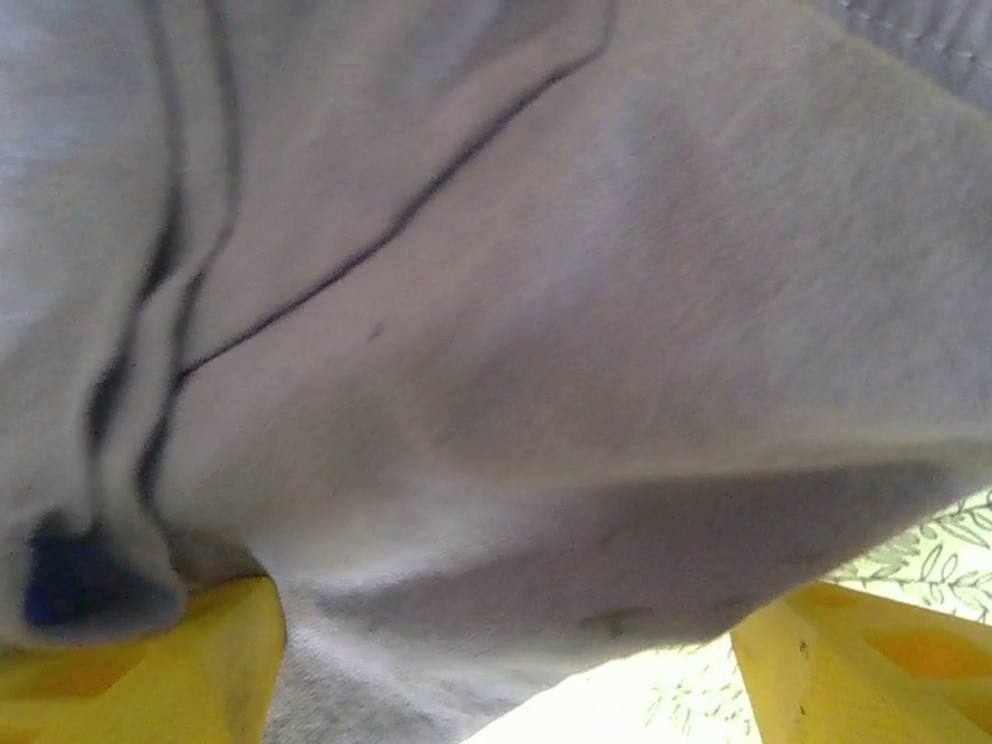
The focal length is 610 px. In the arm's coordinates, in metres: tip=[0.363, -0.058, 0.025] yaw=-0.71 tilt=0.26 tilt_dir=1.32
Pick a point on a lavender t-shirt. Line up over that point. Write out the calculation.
Lavender t-shirt: at (512, 358)
Spot straight below the gripper: (508, 602)
Error right in the image ≈ 0.002 m
Error up in the image ≈ 0.040 m
Image right, in the arm's axes = (cos(yaw), sin(yaw)) = (cos(-0.71), sin(-0.71)) = (0.758, -0.652)
Image up, in the arm's axes = (-sin(yaw), cos(yaw)) = (0.652, 0.758)
Move = error right × image right + error up × image up = 0.002 × (0.758, -0.652) + 0.040 × (0.652, 0.758) = (0.028, 0.029) m
New position = tip + move = (0.363, -0.058) + (0.028, 0.029) = (0.391, -0.029) m
Length of the move = √(0.028² + 0.029²) = 0.040 m
Lined up to begin with (within 0.02 m)? 0.040 ≥ 0.02, so no
